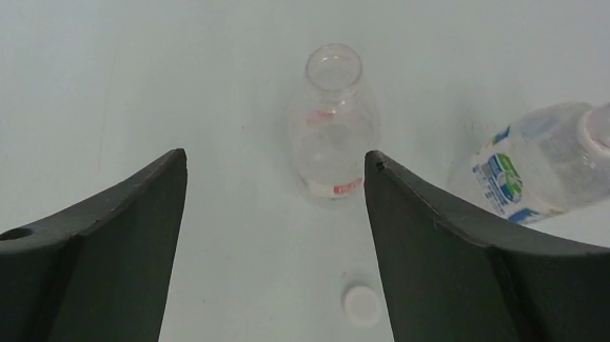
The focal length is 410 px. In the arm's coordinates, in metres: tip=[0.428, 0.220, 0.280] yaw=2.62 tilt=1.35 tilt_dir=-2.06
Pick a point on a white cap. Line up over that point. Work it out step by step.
White cap: at (362, 305)
Going straight down, the gripper lands at: (309, 255)
Gap right in the picture ≈ 0.045 m
Gap up in the picture ≈ -0.044 m
Picture right, in the arm's axes = (cos(yaw), sin(yaw)) = (cos(2.62), sin(2.62)) = (-0.867, 0.498)
Picture up, in the arm's axes = (-sin(yaw), cos(yaw)) = (-0.498, -0.867)
Move = gap right × picture right + gap up × picture up = 0.045 × (-0.867, 0.498) + (-0.044) × (-0.498, -0.867) = (-0.017, 0.061) m
New position = tip + move = (0.428, 0.220) + (-0.017, 0.061) = (0.411, 0.281) m
Length of the move = √((-0.017)² + 0.061²) = 0.063 m
Lined up before the move (within 0.02 m)? 0.063 ≥ 0.02, so no
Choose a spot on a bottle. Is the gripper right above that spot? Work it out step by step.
Bottle: at (543, 168)
Going straight down, the gripper lands at: (309, 255)
Gap right in the picture ≈ 0.154 m
Gap up in the picture ≈ 0.031 m
Picture right, in the arm's axes = (cos(yaw), sin(yaw)) = (cos(2.62), sin(2.62)) = (-0.867, 0.498)
Picture up, in the arm's axes = (-sin(yaw), cos(yaw)) = (-0.498, -0.867)
Move = gap right × picture right + gap up × picture up = 0.154 × (-0.867, 0.498) + 0.031 × (-0.498, -0.867) = (-0.149, 0.050) m
New position = tip + move = (0.428, 0.220) + (-0.149, 0.050) = (0.279, 0.270) m
Length of the move = √((-0.149)² + 0.050²) = 0.157 m
Lined up (within 0.02 m)? 0.157 ≥ 0.02, so no
